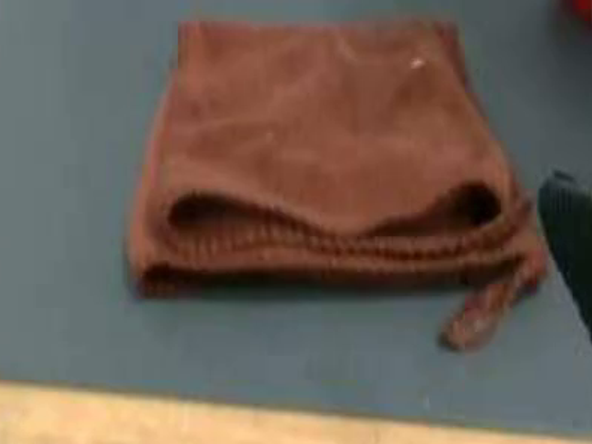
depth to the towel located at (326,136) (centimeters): 30.0
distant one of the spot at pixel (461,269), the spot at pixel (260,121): spot at pixel (260,121)
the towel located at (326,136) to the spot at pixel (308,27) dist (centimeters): 10.2
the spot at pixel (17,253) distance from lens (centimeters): 25.7
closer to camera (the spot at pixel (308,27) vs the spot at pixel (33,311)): spot at pixel (33,311)
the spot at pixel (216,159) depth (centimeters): 27.9
